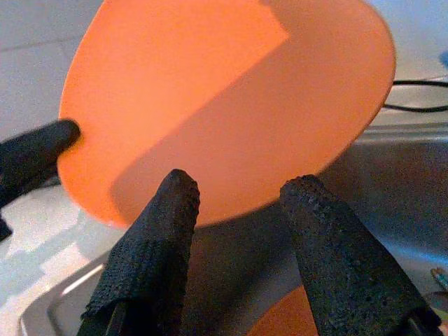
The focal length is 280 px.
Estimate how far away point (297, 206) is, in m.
0.089
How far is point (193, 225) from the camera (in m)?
0.088
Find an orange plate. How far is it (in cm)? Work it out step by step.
Location: (241, 94)
Opposite edges: (60, 113), (376, 113)
Size in the image = 376 − 60 = 316 px
Real size ≈ 22.6 cm
Distance = focal length × real size / size in the image = 280 × 22.6 / 316 = 20.0 cm
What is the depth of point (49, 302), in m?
0.235
